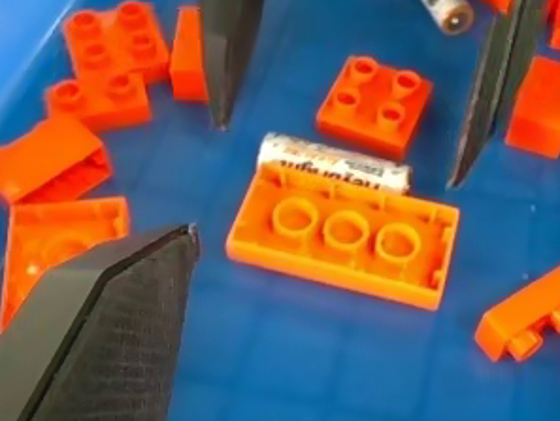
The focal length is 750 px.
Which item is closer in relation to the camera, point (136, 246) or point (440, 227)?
point (136, 246)

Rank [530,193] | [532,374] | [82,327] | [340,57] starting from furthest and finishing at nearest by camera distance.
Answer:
1. [340,57]
2. [530,193]
3. [532,374]
4. [82,327]

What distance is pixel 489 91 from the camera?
0.206m

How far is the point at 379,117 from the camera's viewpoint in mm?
226

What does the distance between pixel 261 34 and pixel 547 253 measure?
0.407 feet

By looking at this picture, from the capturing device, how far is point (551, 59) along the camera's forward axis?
0.844 ft

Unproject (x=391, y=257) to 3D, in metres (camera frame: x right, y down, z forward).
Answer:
(0.030, 0.013, 0.200)

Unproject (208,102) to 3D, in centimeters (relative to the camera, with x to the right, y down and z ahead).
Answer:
(-2.1, -3.3, 23.0)

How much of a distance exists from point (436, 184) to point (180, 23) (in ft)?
0.320

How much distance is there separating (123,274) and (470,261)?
0.490ft

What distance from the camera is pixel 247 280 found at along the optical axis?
20.9 cm

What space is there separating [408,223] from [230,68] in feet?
0.239

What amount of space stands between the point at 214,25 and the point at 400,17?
0.260 feet

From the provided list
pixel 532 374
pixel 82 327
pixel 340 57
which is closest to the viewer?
pixel 82 327

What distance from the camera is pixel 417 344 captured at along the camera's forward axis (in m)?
0.197

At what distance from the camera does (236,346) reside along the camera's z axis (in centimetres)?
19.9

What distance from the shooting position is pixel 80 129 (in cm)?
22.3

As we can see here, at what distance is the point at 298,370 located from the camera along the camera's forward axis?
7.64 inches

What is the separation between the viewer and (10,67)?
24.7cm

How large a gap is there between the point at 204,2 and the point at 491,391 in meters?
0.138

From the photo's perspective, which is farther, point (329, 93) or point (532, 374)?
point (329, 93)

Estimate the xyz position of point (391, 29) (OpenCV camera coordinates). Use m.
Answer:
(0.040, -0.065, 0.265)

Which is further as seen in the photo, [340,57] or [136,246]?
[340,57]
